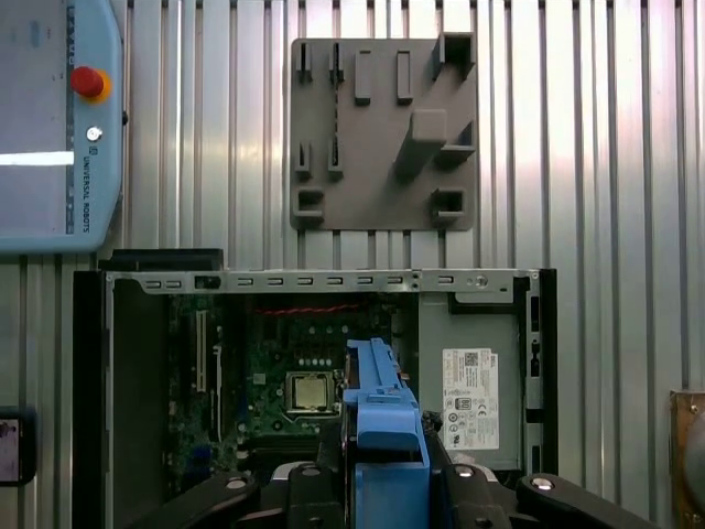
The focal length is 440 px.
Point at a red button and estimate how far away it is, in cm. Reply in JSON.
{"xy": [86, 82], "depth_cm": 43.3}
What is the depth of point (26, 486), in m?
0.489
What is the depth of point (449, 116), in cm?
48.8
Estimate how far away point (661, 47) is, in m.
0.501
